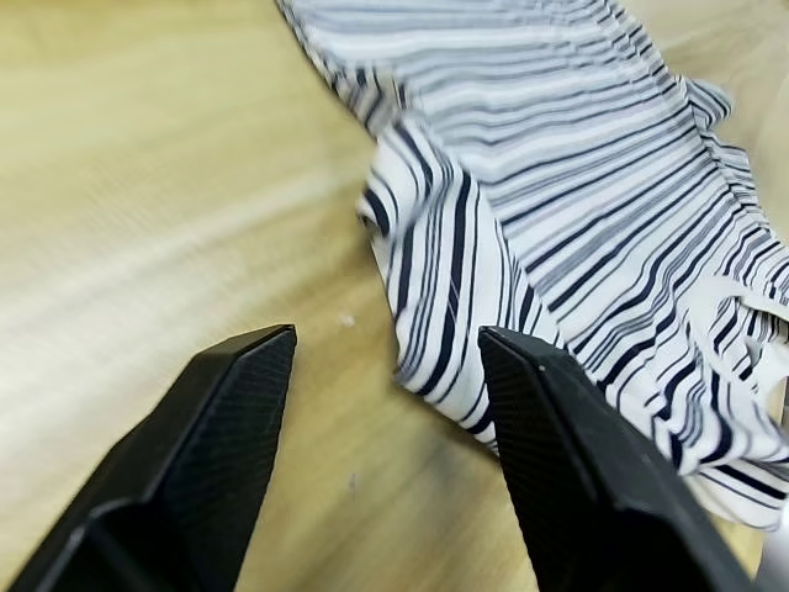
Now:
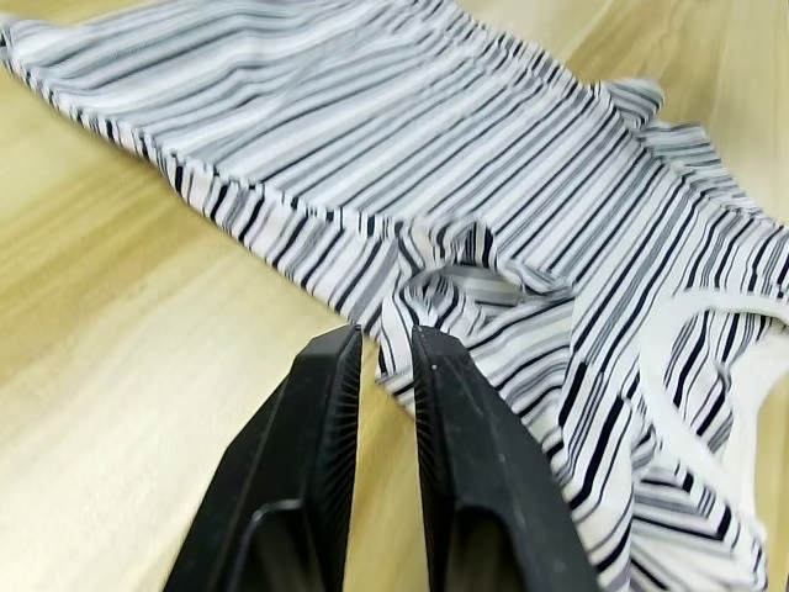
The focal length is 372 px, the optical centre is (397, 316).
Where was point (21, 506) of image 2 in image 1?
out of view
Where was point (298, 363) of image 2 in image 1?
on the gripper
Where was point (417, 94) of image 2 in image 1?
out of view
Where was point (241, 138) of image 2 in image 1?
out of view
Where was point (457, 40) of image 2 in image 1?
out of view
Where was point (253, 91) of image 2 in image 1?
out of view
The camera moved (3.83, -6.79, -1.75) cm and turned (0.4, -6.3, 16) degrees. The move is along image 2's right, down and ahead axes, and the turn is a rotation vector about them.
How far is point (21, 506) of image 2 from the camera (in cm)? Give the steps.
Match in image 1: out of view, so can't triangulate
Depth by eye ≈ 11.1 cm
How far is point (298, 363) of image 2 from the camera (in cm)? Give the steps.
Match in image 1: it moves with the camera, so can't triangulate
Depth by eye ≈ 7.5 cm
